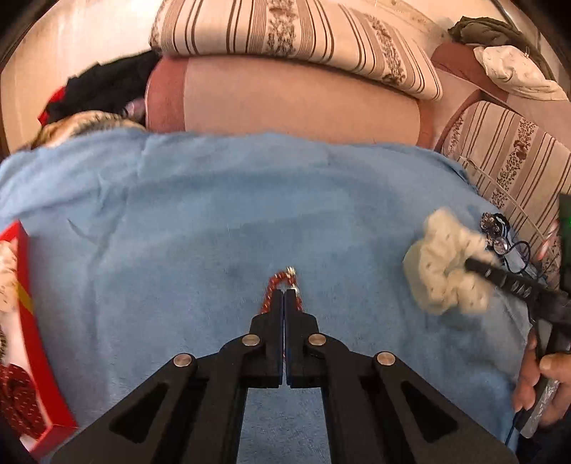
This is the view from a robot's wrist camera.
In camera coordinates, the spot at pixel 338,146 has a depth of 432 mm.
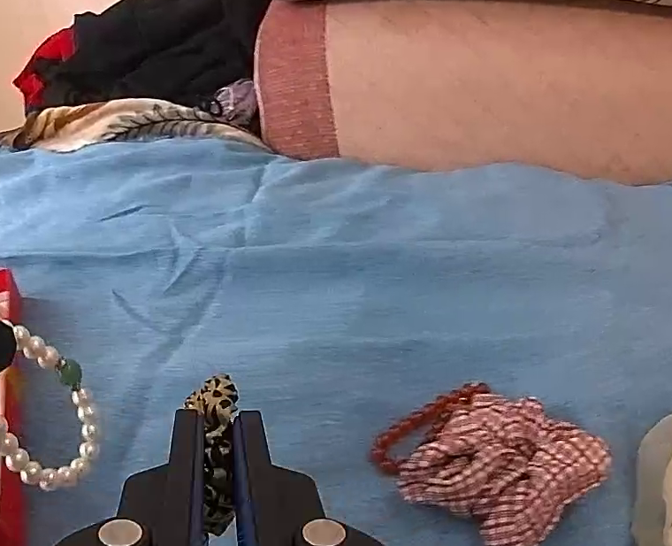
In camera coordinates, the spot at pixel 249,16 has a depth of 659 mm.
